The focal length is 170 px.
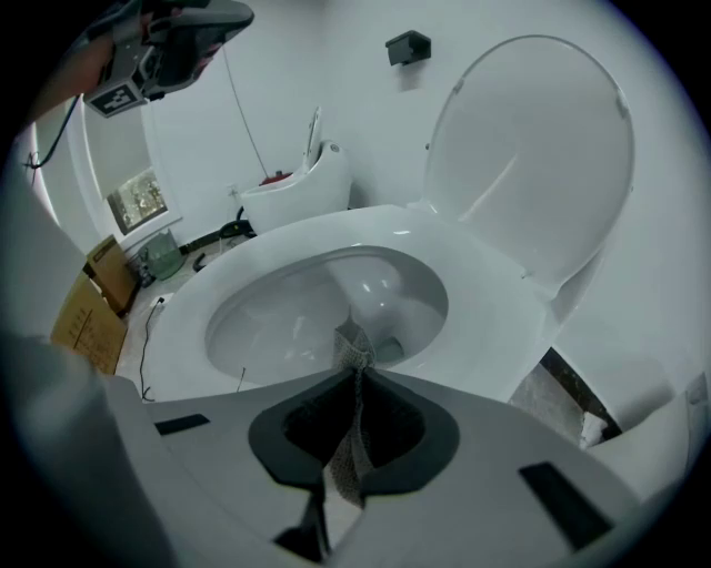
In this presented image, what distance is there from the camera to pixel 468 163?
0.829ft

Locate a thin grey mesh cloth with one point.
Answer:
(352, 354)

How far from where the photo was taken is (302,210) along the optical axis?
0.90 meters

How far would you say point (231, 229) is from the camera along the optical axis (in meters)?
1.25

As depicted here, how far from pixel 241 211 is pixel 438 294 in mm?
1686

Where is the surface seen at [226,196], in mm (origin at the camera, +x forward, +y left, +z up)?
(1208, 1249, 830)

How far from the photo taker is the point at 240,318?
0.757 feet

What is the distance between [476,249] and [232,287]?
14.97 inches

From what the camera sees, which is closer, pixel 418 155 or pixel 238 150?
pixel 418 155

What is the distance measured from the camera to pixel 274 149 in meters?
1.18

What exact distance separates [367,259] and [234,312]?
0.25 m

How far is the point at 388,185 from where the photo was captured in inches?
37.19

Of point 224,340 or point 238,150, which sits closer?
point 224,340

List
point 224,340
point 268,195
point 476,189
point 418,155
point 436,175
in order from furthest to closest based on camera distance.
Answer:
point 268,195
point 418,155
point 436,175
point 476,189
point 224,340

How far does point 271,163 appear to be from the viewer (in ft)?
4.08

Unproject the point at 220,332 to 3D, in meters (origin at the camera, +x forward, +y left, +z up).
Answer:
(0.189, 0.194, -0.064)

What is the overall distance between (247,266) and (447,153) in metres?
0.44

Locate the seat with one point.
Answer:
[501, 323]

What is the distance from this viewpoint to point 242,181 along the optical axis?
1.21m
